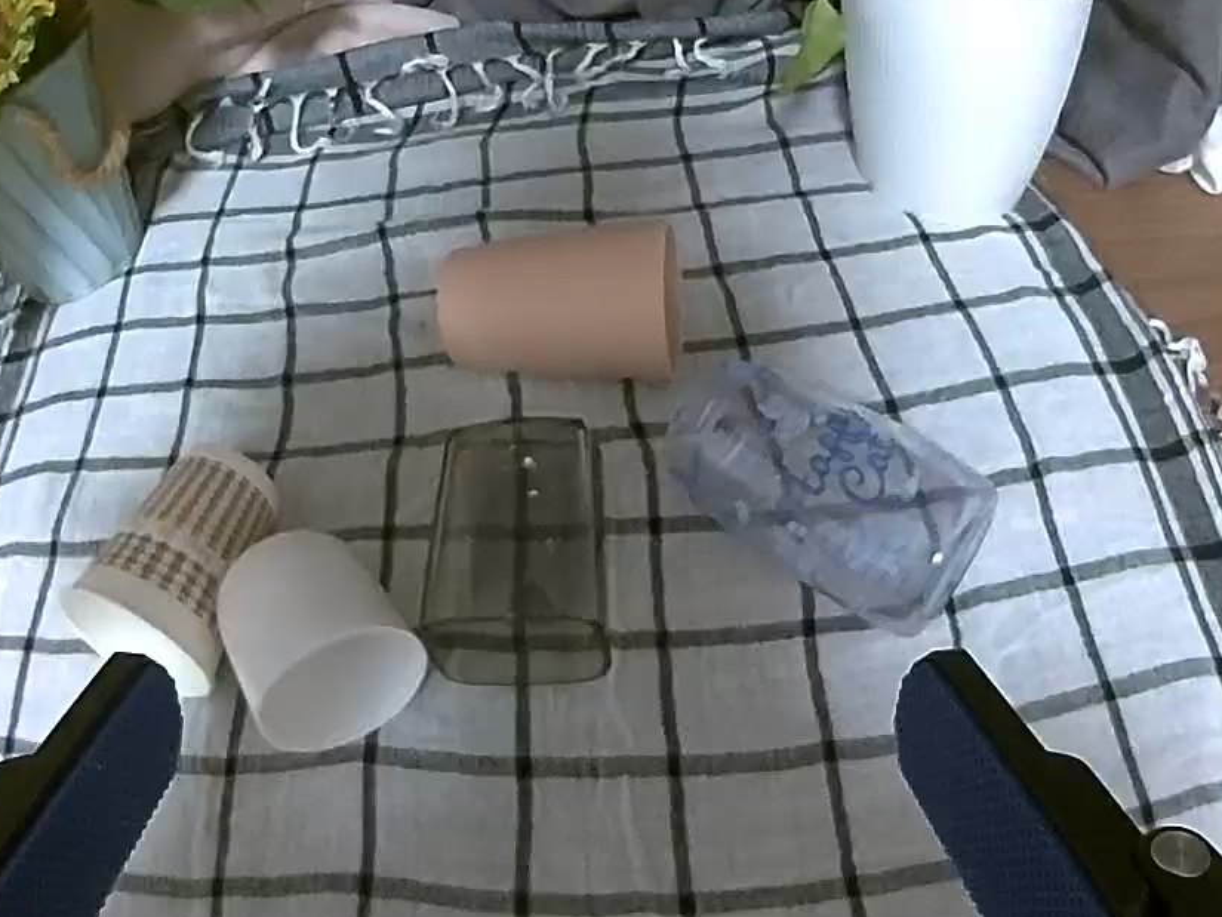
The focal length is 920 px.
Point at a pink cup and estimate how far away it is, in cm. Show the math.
Location: (562, 314)
Edge pixels: (434, 302), (679, 302)
Size in the image = 679 - 434 = 245 px
Real size ≈ 11.3 cm
Depth = focal length * real size / size in the image = 920 * 11.3 / 245 = 42.4 cm
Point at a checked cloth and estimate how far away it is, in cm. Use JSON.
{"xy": [525, 897], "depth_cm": 29.2}
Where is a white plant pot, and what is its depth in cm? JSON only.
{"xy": [962, 97], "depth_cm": 41.2}
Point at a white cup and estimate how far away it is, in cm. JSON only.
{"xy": [317, 640], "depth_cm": 29.9}
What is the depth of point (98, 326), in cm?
53.1
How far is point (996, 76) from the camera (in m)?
0.40
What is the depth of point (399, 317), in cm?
49.1
